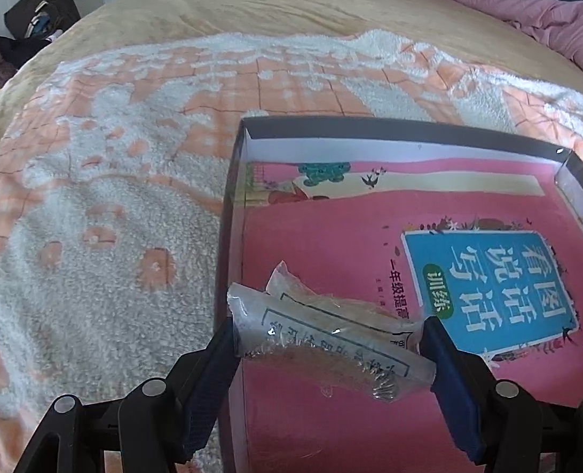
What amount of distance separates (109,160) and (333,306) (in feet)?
0.759

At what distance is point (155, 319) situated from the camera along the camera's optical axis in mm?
163

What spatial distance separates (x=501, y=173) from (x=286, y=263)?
20.4 centimetres

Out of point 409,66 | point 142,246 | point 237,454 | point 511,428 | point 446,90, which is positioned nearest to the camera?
point 511,428

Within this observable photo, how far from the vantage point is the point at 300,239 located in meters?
0.193

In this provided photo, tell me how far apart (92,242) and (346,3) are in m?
0.753

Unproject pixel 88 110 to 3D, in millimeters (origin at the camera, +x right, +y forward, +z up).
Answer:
(-226, 291, 136)

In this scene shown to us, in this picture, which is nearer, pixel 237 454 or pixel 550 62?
pixel 237 454

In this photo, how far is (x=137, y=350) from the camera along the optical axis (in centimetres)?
15.1

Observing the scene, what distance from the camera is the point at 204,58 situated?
36.5 cm

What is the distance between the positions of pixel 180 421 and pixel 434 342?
75mm

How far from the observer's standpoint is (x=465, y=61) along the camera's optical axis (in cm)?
42.6

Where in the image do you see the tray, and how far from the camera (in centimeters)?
[244,133], 20.9 centimeters

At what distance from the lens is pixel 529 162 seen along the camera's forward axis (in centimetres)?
23.8

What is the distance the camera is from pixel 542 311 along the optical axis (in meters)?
0.162

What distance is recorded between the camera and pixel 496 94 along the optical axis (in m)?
0.289

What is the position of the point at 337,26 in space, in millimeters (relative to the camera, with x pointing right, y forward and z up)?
(70, 486, 368)

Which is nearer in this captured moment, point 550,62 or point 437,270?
point 437,270
